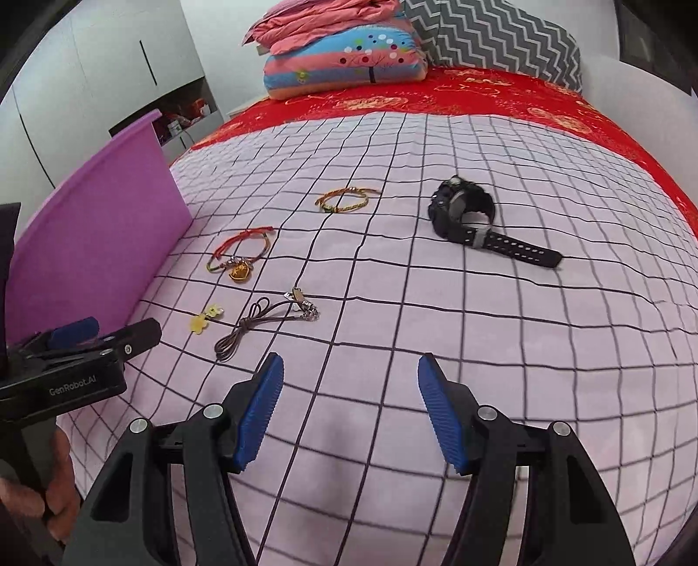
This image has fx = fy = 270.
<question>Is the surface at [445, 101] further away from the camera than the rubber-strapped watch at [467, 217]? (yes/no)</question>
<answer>Yes.</answer>
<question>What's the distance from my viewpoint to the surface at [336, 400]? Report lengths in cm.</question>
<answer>16.3</answer>
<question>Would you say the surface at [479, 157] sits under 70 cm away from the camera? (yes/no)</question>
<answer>Yes.</answer>
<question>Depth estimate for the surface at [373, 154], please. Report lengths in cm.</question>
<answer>38.0</answer>
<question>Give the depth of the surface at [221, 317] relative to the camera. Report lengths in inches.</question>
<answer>9.0</answer>
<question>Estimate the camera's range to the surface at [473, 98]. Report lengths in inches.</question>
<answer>23.9</answer>
